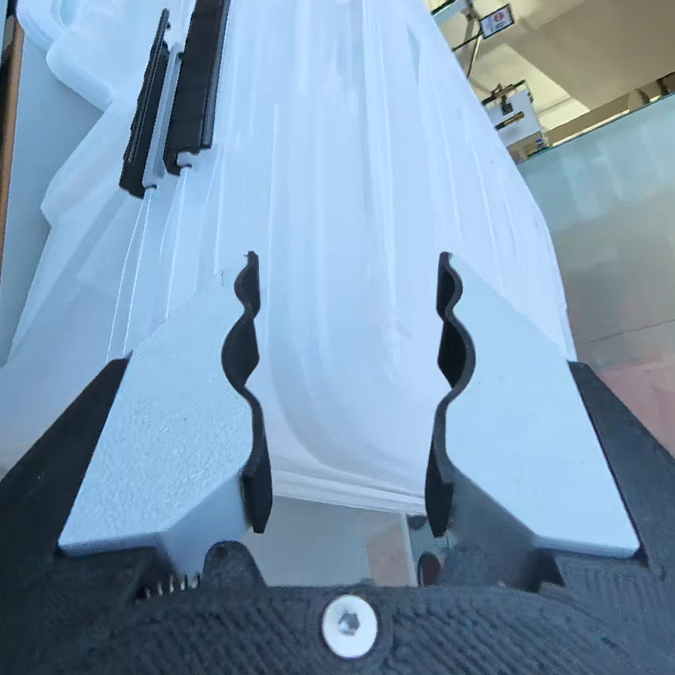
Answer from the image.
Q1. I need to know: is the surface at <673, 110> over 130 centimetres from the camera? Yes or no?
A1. yes

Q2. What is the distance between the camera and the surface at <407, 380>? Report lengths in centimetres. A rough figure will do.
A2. around 18 centimetres

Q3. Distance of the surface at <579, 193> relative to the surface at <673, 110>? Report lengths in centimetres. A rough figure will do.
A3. around 49 centimetres

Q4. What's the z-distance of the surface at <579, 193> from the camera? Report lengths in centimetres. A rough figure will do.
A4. around 212 centimetres

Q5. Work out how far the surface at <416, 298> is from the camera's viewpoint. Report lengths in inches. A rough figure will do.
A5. around 8 inches

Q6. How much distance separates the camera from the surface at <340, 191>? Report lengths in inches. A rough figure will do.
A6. around 7 inches

